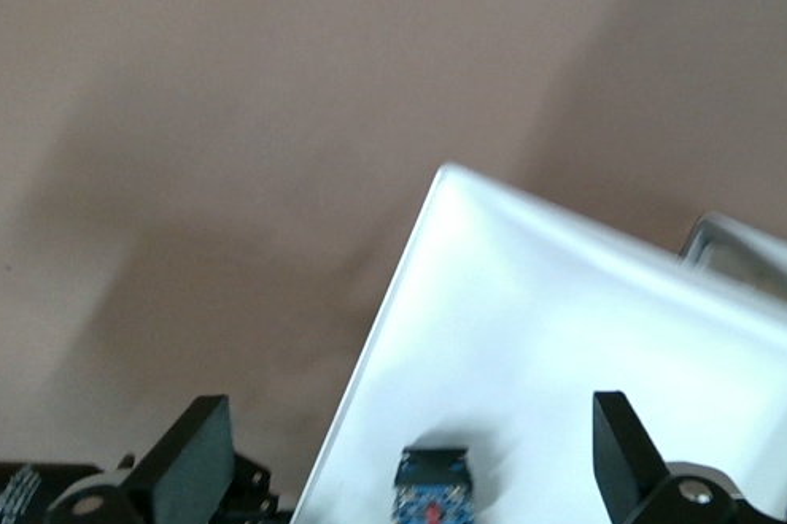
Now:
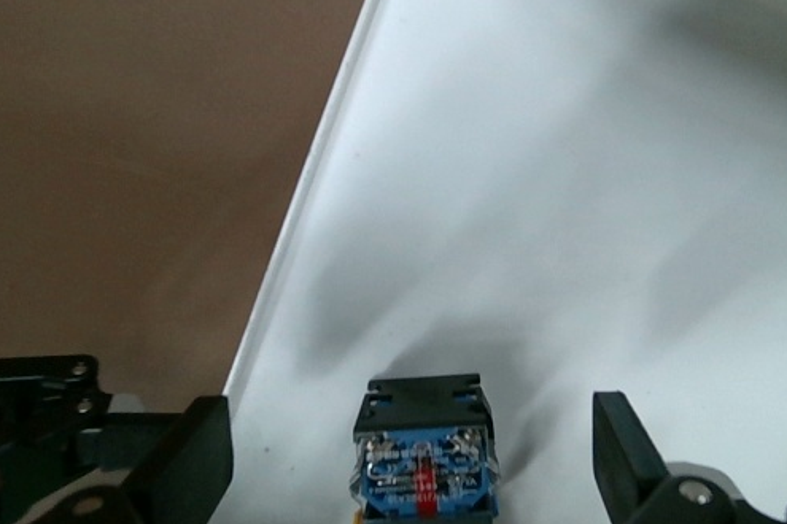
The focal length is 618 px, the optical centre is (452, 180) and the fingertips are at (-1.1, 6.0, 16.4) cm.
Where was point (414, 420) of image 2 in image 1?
[428, 479]
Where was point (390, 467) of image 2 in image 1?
[413, 505]
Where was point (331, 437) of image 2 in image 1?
[379, 485]
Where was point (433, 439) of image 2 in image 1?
[437, 491]
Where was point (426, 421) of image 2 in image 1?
[435, 480]
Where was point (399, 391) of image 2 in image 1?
[420, 458]
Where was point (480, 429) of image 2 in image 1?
[465, 486]
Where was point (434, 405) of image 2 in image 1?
[439, 470]
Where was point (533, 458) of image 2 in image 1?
[497, 498]
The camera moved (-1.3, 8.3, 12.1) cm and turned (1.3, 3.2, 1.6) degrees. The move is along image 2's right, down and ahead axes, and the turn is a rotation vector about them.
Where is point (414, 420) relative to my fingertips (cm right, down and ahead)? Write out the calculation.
Match in image 1: (428, 479)
Lens distortion: small
Without the rotation = (428, 479) rotated by (-1.3, -3.2, -1.6) degrees = (402, 499)
Disparity in y = 499 - 420 = 79 px
Pixels from centre = 499 - 180 = 319 px
Depth = (focal length * move down - pixels from centre * move ahead) / disparity = (618 * 8.3 - 319 * 12.1) / 79 = (5129.4 - 3859.9) / 79 = 1269.5 / 79 = 16.1 cm
Right of the camera = (x - centre x) * depth / focal length = (414 - 452) * 16.1 / 618 = -1.0 cm
Down from the camera = (y - centre y) * depth / focal length = (420 - 180) * 16.1 / 618 = 6.3 cm
Offset = (right, down, depth) - fingertips = (-1.0, 6.3, 16.1) - (-1.1, 6.0, 16.4) = (0.1, 0.3, -0.3) cm
Would the fingertips close on that exact spot? yes
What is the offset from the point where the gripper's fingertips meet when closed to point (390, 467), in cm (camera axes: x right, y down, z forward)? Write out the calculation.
Match in image 1: (413, 505)
Lens distortion: small
Without the rotation = (413, 505) rotated by (-1.3, -3.2, -1.6) degrees = (387, 526)
Disparity in y = 526 - 467 = 59 px
Pixels from centre = 526 - 180 = 346 px
Depth = (focal length * move down - pixels from centre * move ahead) / disparity = (618 * 8.3 - 346 * 12.1) / 59 = (5129.4 - 4186.6) / 59 = 942.8 / 59 = 16.0 cm
Right of the camera = (x - centre x) * depth / focal length = (390 - 452) * 16.0 / 618 = -1.6 cm
Down from the camera = (y - centre y) * depth / focal length = (467 - 180) * 16.0 / 618 = 7.4 cm
Offset = (right, down, depth) - fingertips = (-1.6, 7.4, 16.0) - (-1.1, 6.0, 16.4) = (-0.5, 1.4, -0.4) cm
Would the fingertips close on that exact spot? maybe
